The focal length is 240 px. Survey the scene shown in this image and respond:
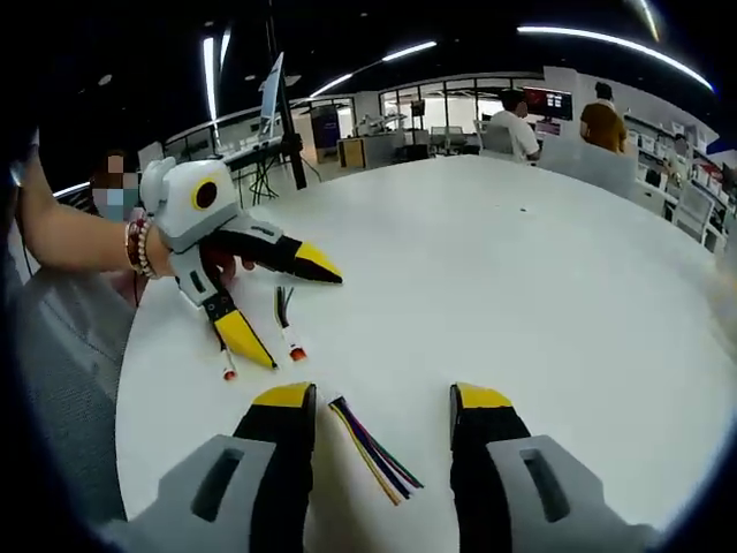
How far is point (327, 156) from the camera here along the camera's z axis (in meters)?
5.286

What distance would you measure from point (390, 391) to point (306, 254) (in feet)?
0.455

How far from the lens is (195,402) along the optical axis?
0.123 meters

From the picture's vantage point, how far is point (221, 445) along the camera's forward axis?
0.170 feet

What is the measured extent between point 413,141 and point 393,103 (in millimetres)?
1833

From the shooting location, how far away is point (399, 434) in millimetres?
108

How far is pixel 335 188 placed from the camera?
551 millimetres

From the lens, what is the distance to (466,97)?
4.158m

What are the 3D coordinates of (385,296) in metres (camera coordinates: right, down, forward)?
(0.006, 0.013, 0.203)

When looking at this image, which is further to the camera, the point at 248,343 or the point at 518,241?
the point at 518,241

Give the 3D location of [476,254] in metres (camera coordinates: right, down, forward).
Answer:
(0.104, -0.028, 0.243)

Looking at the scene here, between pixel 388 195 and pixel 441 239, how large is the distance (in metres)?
0.210

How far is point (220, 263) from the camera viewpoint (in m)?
0.207

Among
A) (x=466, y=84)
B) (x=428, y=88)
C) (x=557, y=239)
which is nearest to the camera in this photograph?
(x=557, y=239)

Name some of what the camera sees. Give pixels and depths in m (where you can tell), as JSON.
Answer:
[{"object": "coloured wires", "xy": [371, 449]}, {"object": "tripod", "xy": [282, 110], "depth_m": 0.575}]

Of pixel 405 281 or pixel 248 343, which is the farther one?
pixel 405 281

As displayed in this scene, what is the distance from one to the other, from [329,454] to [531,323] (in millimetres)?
162

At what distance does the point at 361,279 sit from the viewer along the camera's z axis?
0.745ft
